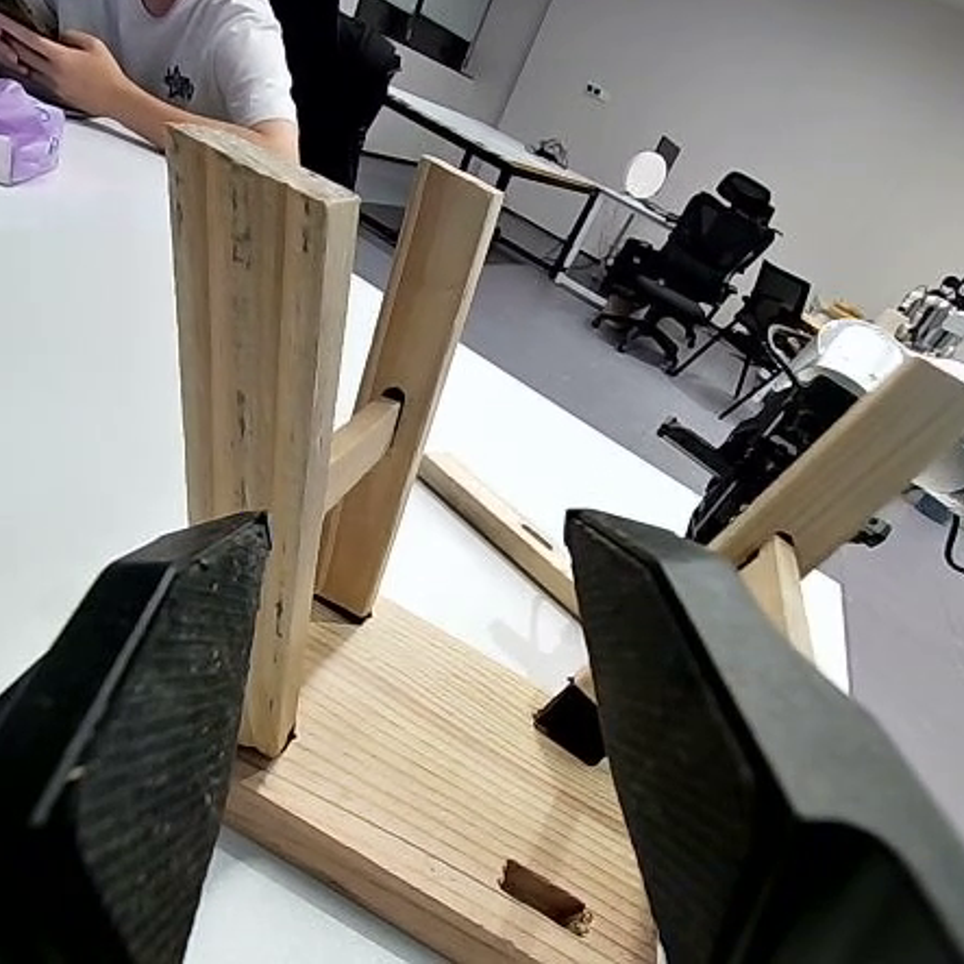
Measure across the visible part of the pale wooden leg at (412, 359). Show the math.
Real size ≈ 21.0 cm
Endpoints: (346, 610), (462, 174)
Size in pixels = √((462 − 346)² + (610 − 174)²) = 451 px
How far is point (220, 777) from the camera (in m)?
0.082
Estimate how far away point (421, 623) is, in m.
0.361
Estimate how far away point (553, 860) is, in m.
0.280
